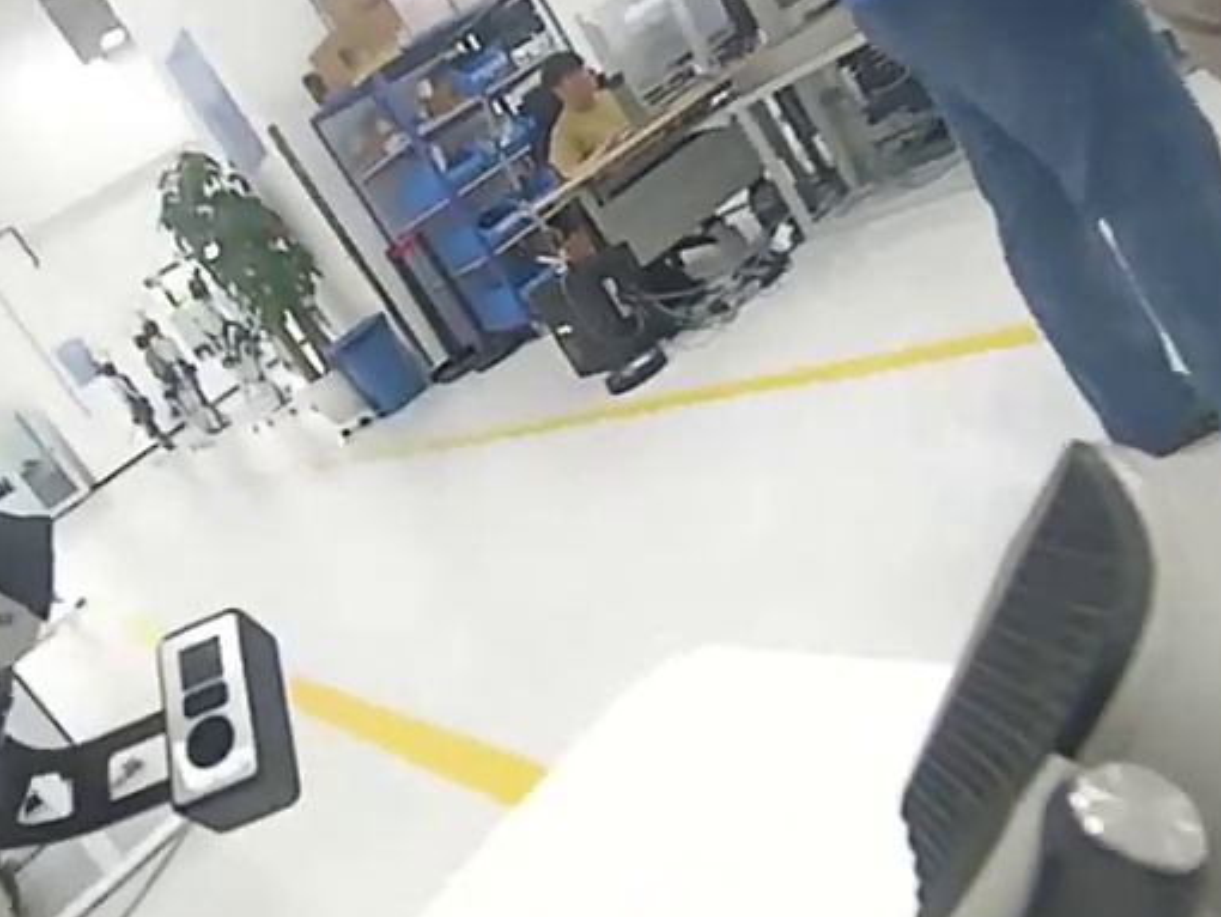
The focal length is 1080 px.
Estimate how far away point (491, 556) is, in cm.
321.8
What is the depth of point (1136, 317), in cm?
166.9
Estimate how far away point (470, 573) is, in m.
3.19
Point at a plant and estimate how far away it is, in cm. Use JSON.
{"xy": [221, 221], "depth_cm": 596.9}
